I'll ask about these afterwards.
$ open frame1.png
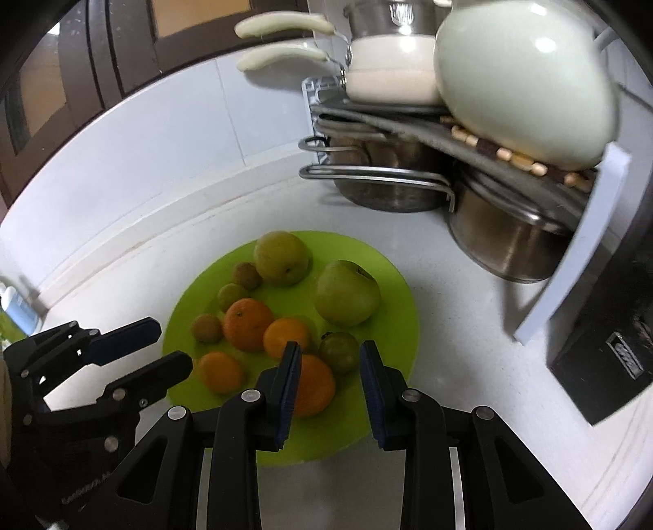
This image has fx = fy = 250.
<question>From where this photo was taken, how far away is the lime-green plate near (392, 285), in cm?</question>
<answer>20.2</answer>
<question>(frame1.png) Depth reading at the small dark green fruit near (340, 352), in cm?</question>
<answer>16.1</answer>
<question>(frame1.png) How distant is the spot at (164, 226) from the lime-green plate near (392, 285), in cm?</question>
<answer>38.8</answer>
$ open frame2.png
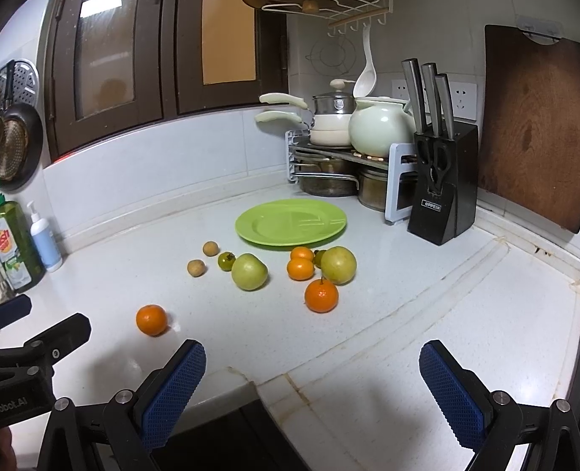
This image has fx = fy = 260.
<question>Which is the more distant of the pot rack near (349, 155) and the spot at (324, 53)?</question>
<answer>spot at (324, 53)</answer>
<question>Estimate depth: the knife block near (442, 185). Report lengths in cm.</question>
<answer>39.7</answer>
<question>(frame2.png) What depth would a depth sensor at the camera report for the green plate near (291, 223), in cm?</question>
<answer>53.5</answer>
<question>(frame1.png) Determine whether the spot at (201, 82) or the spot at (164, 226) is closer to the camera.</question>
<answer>spot at (201, 82)</answer>
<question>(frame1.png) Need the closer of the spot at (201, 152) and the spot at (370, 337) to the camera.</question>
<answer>spot at (370, 337)</answer>
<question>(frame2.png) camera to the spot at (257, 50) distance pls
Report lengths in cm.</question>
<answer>67.6</answer>
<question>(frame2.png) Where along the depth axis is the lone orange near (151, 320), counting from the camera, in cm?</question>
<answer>27.2</answer>
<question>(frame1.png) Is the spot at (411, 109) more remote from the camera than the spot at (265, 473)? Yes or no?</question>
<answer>Yes.</answer>
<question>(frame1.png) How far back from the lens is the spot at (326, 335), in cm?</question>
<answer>17.4</answer>
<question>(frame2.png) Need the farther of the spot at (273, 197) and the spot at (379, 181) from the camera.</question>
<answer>spot at (273, 197)</answer>
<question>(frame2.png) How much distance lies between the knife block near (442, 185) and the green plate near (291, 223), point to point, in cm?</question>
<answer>30.5</answer>
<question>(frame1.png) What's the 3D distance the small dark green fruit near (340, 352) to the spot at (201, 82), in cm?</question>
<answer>40.5</answer>
